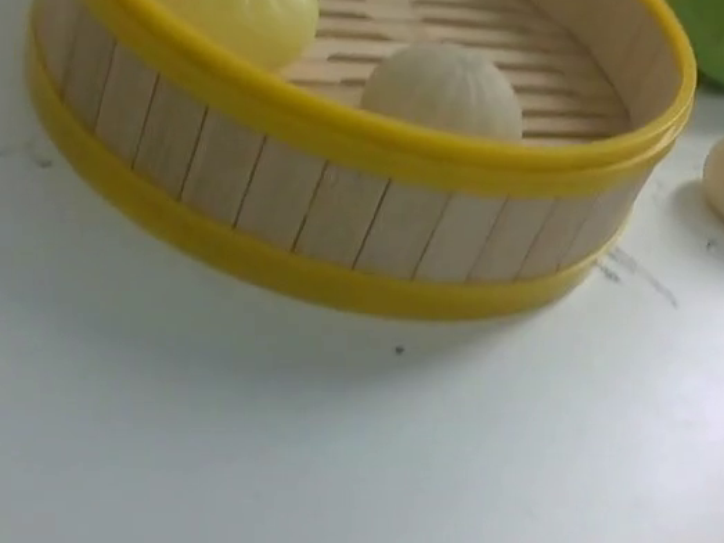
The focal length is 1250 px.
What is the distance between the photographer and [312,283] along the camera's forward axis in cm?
36.9

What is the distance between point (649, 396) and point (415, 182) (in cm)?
10.8

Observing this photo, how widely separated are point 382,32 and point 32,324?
18.8 cm

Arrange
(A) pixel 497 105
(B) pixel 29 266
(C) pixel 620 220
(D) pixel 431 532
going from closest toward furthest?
(D) pixel 431 532, (B) pixel 29 266, (A) pixel 497 105, (C) pixel 620 220

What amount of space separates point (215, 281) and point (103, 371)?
2.08 inches

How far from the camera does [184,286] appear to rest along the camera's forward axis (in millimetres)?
360

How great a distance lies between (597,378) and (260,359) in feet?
0.358

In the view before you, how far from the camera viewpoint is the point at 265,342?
13.96 inches

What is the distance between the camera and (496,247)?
14.68 inches

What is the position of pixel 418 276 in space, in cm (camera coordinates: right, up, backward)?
(1.7, -0.1, -37.2)

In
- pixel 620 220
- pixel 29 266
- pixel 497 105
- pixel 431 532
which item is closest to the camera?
pixel 431 532

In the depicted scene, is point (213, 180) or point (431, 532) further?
point (213, 180)

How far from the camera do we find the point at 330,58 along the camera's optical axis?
0.432 metres

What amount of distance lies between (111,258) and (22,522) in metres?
0.096

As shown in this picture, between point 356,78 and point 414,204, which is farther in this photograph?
point 356,78

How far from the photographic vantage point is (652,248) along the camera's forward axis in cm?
45.5

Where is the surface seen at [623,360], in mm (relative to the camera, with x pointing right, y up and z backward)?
(83, -28, -401)

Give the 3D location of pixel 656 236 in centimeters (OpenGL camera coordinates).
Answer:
(10.9, 1.3, -46.3)

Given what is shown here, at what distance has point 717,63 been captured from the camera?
0.541 m

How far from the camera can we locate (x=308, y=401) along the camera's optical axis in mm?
342

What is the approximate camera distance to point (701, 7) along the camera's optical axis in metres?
0.529

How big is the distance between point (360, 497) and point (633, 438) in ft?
0.316

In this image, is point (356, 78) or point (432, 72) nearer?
point (432, 72)
